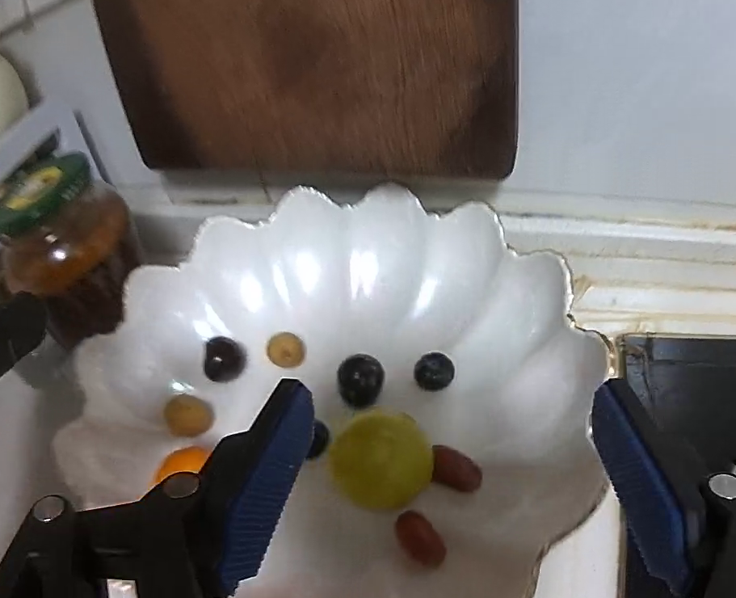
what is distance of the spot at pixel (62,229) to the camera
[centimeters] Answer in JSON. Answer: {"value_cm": 25.8}
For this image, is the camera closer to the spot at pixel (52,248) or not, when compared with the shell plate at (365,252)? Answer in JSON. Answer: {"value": true}
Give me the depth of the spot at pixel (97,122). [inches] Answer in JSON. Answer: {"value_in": 14.3}
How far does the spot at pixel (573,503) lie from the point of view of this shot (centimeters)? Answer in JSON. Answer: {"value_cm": 16.9}
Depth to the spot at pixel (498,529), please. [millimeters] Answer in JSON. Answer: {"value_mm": 201}
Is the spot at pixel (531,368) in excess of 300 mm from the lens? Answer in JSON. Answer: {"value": false}
